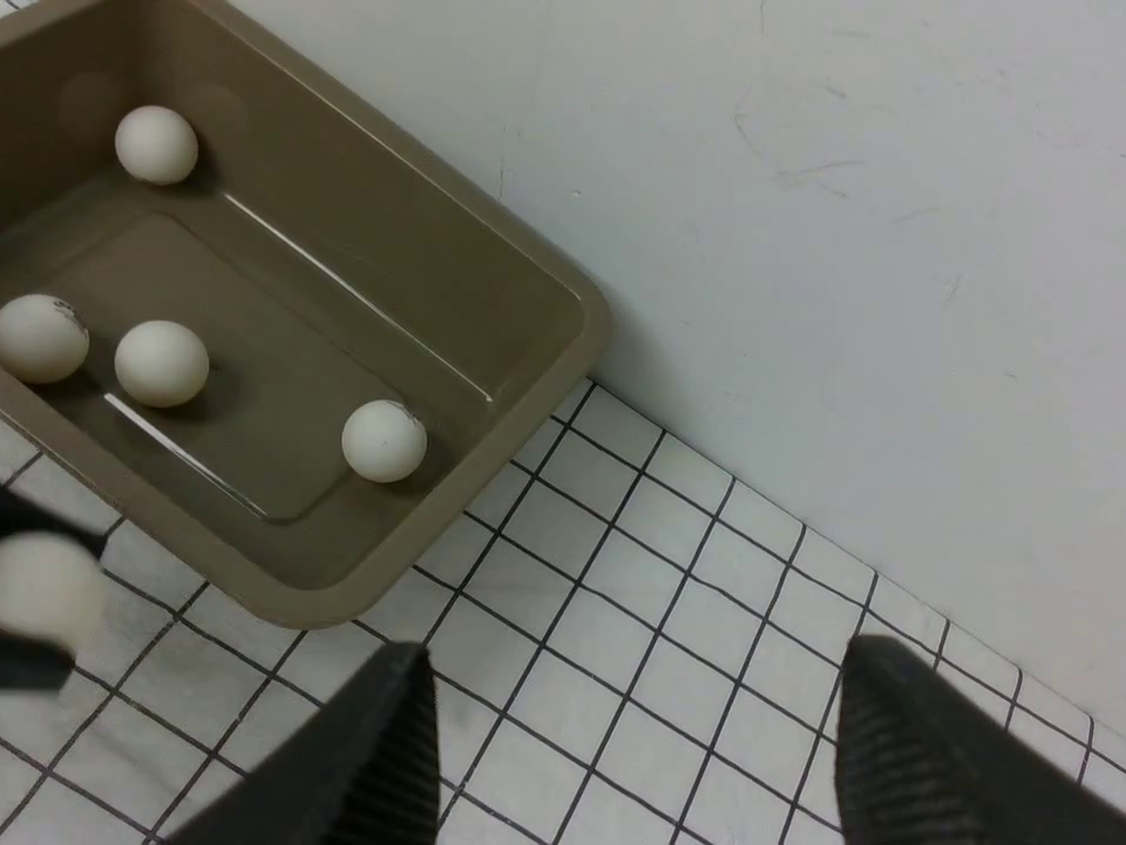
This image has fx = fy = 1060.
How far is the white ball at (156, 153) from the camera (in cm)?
53.7
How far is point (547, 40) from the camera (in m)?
0.465
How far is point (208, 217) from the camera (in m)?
0.574
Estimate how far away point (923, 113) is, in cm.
40.5
